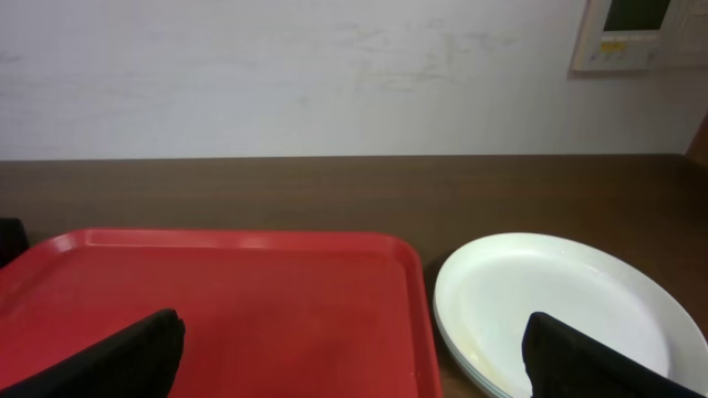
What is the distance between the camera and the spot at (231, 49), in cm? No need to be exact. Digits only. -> 54
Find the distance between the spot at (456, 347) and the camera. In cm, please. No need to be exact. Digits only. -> 26
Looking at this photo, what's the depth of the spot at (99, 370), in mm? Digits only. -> 65
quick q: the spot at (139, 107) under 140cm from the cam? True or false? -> True
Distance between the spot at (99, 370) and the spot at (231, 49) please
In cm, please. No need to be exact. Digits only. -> 56
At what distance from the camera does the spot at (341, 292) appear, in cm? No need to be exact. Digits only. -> 34
